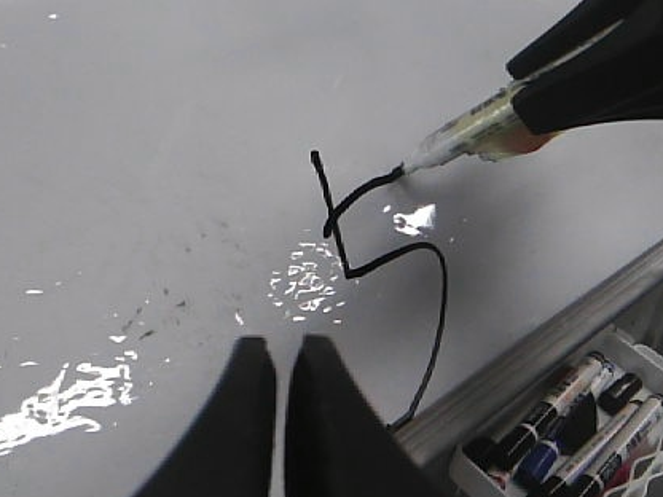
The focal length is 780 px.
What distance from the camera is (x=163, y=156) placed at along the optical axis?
0.977 feet

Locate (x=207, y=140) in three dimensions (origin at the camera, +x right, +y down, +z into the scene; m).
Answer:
(-0.050, -0.043, 0.311)

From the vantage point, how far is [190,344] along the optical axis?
0.29 m

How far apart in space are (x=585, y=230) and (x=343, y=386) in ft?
1.27

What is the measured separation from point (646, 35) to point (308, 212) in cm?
14.6

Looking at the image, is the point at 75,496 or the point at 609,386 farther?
the point at 609,386

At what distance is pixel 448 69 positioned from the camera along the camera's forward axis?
0.41 m

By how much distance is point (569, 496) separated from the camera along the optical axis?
1.745ft

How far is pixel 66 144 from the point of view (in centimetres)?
27.6

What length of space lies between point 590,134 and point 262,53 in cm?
23.3

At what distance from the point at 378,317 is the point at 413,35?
147 mm

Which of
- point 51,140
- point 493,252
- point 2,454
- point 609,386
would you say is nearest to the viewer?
point 2,454

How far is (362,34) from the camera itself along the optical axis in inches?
14.72

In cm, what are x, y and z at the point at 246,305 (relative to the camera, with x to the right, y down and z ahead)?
(-3.3, 2.2, 30.7)

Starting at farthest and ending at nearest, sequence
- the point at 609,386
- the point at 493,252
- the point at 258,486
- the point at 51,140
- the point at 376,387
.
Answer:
the point at 609,386 > the point at 493,252 > the point at 376,387 > the point at 51,140 > the point at 258,486

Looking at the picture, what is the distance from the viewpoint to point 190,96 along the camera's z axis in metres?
0.31

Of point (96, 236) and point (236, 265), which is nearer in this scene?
point (96, 236)

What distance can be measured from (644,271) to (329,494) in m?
0.45

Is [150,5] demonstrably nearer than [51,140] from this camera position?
No

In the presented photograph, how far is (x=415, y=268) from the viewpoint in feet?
1.21

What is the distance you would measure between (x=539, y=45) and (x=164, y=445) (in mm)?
219

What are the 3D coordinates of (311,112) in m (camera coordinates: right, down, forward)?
(-0.009, -0.061, 0.347)

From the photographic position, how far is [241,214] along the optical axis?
315 mm
